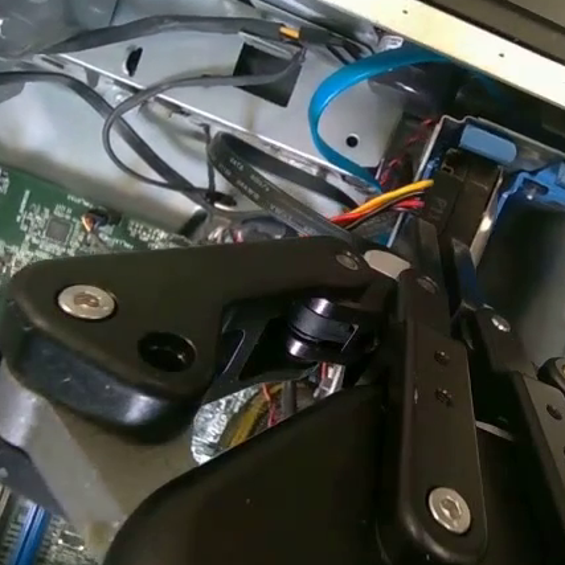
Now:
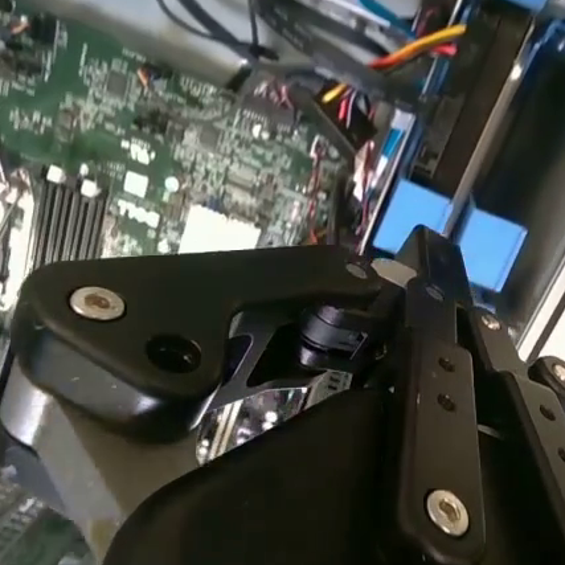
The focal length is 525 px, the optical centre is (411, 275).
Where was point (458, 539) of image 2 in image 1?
on the gripper
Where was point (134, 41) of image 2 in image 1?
[82, 189]
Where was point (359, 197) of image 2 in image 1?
hidden
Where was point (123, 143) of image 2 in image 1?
hidden
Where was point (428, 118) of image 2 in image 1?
hidden
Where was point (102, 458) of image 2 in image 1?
on the gripper
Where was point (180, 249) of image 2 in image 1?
hidden
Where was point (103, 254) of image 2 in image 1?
hidden
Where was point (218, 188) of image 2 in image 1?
hidden
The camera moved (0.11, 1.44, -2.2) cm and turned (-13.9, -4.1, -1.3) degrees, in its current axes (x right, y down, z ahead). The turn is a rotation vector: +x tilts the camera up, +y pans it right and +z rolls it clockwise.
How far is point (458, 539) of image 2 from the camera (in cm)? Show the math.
Match in image 1: it moves with the camera, so can't triangulate
Estimated depth ~ 6.0 cm
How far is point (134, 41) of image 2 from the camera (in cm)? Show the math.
Match in image 1: (82, 189)
Lens distortion: small
Without the rotation = (82, 189) rotated by (13.9, 4.1, 1.3) degrees = (114, 49)
Parallax in x = 114 - 134 = -20 px
Pixels from centre = 114 - 411 = -297 px
Depth = (focal length * move right - pixels from centre * move ahead) / parallax = (525 * 0.11 - (-297) * (-2.2)) / (-20) = (57.75 - 653.4) / (-20) = -595.65 / (-20) = 29.8 cm
